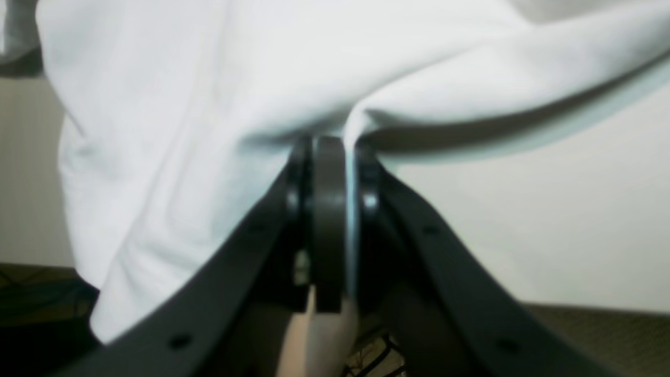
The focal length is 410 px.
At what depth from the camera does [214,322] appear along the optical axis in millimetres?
60

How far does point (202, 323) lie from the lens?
0.197ft

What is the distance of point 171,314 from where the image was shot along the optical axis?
6.2 cm

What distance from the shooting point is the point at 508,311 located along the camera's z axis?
0.203 feet

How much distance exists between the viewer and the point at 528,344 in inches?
2.19

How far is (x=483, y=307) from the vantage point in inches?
2.46

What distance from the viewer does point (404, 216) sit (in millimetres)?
85
